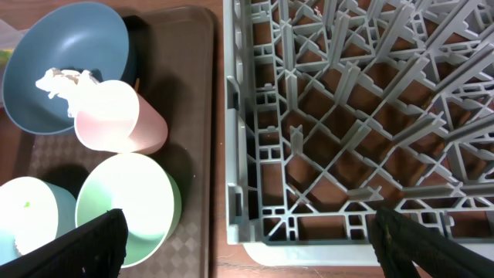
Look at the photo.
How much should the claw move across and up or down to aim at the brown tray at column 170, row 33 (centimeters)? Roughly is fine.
Left by 11 cm; up by 6 cm.
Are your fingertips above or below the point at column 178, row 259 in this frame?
Above.
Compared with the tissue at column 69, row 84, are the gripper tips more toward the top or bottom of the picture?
Bottom.
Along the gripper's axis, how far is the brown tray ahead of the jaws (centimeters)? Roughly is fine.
33 cm.
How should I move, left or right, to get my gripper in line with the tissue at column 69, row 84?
Left.
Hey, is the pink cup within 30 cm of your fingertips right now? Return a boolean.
True
